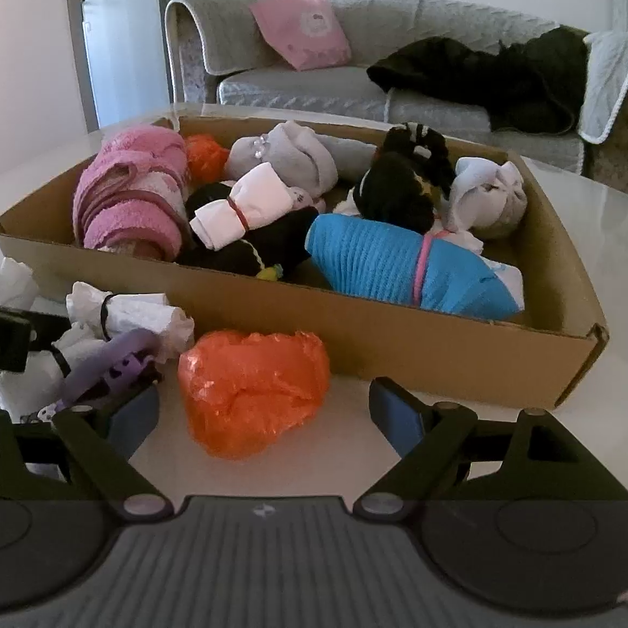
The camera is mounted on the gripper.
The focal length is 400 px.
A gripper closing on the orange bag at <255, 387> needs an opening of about 48 mm.
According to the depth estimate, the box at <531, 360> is 124 mm from the camera.
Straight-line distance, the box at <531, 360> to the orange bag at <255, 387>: 102 mm.
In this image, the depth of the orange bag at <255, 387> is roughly 124 mm.
